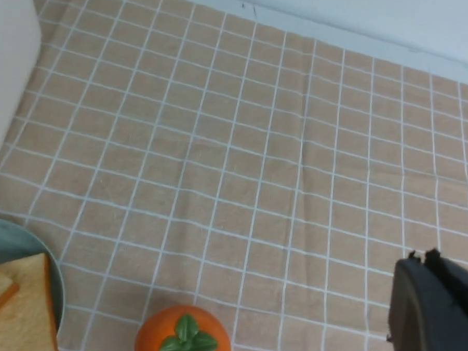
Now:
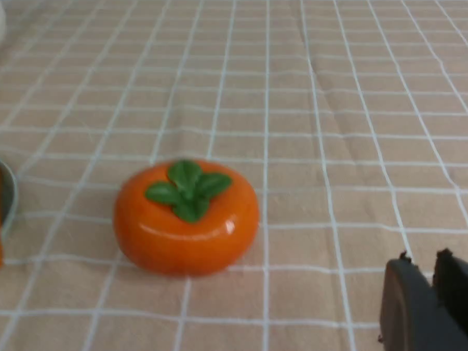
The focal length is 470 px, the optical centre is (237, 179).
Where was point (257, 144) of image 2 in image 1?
[241, 249]
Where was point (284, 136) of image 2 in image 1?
[263, 244]
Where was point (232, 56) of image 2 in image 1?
[239, 122]
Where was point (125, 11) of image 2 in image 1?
[151, 19]
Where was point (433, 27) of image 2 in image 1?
[415, 119]
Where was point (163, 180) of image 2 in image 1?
[172, 334]
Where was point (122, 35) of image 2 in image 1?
[145, 62]
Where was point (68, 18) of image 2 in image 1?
[95, 18]
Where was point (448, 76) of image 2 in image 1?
[403, 194]
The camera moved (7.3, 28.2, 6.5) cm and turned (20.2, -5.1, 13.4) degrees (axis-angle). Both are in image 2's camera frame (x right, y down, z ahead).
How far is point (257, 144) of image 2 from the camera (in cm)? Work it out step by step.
In image 1: (241, 249)
Lens distortion: small
Corrected for the turn = (241, 249) rotated by (-20.2, 5.1, -13.4) degrees = (326, 427)
Parallax in y = 427 − 144 = 283 px
Pixels from centre = 427 − 179 = 248 px
Depth = (focal length × move down − pixels from centre × move ahead) ÷ parallax = (470 × 28.2 − 248 × 6.5) ÷ 283 = (13254 − 1612) ÷ 283 = 11642 ÷ 283 = 41.1 cm
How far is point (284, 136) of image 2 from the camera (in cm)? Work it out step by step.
In image 1: (263, 244)
Lens distortion: small
Corrected for the turn = (263, 244) rotated by (-20.2, 5.1, -13.4) degrees = (349, 415)
Parallax in y = 415 − 136 = 279 px
Pixels from centre = 415 − 179 = 236 px
Depth = (focal length × move down − pixels from centre × move ahead) ÷ parallax = (470 × 28.2 − 236 × 6.5) ÷ 279 = (13254 − 1534) ÷ 279 = 11720 ÷ 279 = 42.0 cm
